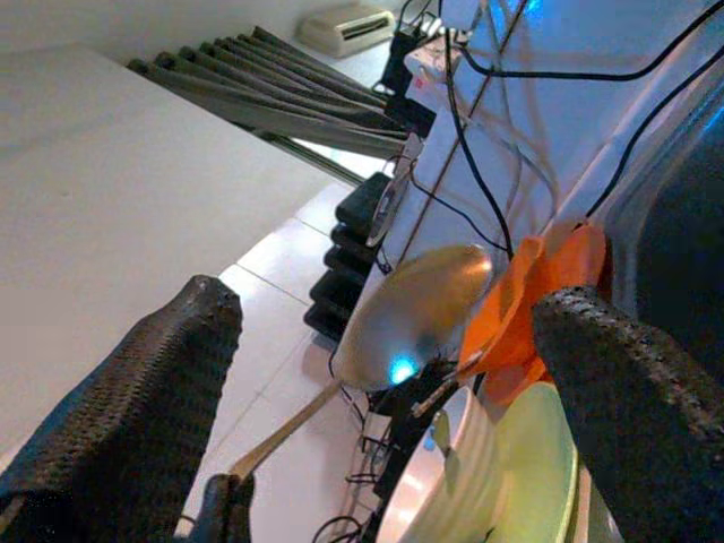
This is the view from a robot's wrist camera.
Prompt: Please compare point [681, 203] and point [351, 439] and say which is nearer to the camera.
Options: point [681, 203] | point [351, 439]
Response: point [681, 203]

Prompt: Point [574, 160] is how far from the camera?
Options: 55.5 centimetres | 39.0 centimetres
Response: 55.5 centimetres

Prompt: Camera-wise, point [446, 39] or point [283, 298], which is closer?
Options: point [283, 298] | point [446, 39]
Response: point [446, 39]

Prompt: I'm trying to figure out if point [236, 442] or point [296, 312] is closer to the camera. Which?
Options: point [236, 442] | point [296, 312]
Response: point [236, 442]

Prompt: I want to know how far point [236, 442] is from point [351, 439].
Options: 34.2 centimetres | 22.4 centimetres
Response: 22.4 centimetres

